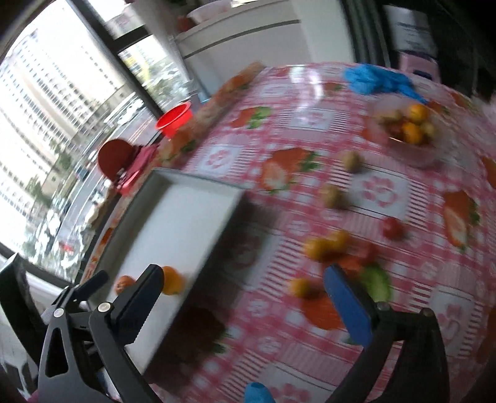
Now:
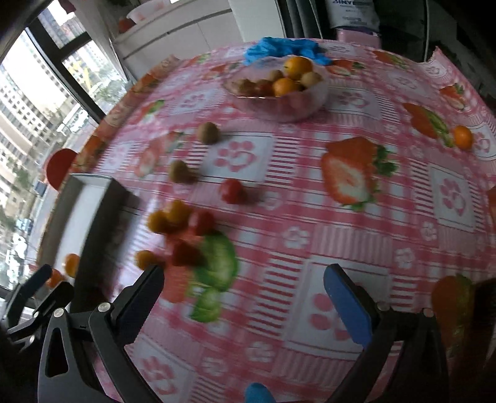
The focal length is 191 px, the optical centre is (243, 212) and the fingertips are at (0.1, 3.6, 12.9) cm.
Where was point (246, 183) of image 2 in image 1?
[398, 222]
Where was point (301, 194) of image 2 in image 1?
[432, 236]
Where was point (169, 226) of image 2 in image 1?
[333, 254]
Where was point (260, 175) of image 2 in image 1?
[403, 215]
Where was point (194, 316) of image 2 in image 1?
[349, 340]
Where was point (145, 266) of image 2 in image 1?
[305, 295]
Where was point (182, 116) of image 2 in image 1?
[305, 132]
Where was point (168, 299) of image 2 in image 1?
[320, 326]
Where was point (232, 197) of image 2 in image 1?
[392, 233]
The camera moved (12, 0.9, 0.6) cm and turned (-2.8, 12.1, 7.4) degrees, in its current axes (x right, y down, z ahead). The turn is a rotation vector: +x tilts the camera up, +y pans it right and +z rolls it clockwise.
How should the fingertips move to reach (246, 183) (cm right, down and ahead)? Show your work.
Match in image 1: (398, 222)
Lens distortion: too large to triangulate
Depth by eye ≈ 17.9 cm
Right of the camera = (x - centre x) * depth / focal length = (246 - 243) * 17.9 / 191 = 0.3 cm
Down from the camera = (y - centre y) * depth / focal length = (183 - 212) * 17.9 / 191 = -2.7 cm
From the fingertips = (right, down, depth) - fingertips = (0.3, -2.7, 17.9) - (0.1, 3.6, 12.9) = (0.2, -6.3, 5.0) cm
Would the fingertips close on that exact spot? no
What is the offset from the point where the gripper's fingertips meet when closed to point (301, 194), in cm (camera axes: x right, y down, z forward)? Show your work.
Match in image 1: (432, 236)
Lens distortion: too large to triangulate
Depth by eye ≈ 15.8 cm
Right of the camera ≈ 5.0 cm
Down from the camera ≈ -1.5 cm
From the fingertips = (right, down, depth) - fingertips = (5.0, -1.5, 15.8) - (0.1, 3.6, 12.9) = (4.9, -5.1, 2.9) cm
Would the fingertips close on that exact spot? no
